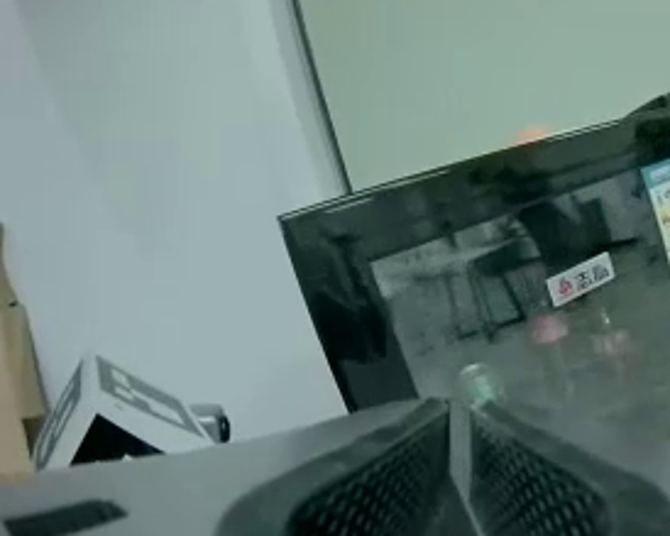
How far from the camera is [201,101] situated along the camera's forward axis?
3.233ft

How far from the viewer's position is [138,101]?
3.448 feet

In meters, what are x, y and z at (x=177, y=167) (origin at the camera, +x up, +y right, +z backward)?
(0.265, -0.449, -1.030)

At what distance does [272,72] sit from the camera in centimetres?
90.6

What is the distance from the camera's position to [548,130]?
35.21 inches

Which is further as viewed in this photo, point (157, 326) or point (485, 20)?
point (157, 326)

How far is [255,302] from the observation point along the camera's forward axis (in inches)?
39.66

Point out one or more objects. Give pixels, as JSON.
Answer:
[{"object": "fridge door", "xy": [495, 343]}, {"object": "red-and-white sticker", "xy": [583, 282]}]

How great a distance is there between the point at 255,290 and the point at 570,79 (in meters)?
1.089

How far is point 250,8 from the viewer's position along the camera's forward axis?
905 mm

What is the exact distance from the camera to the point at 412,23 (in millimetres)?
957

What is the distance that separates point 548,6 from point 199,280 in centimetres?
131.8

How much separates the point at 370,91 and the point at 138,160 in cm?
71.4

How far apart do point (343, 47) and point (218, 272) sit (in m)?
0.745

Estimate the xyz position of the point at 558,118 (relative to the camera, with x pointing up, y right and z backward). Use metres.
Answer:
(0.435, 0.635, -0.880)

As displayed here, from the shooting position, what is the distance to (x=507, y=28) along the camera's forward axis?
2.881 feet
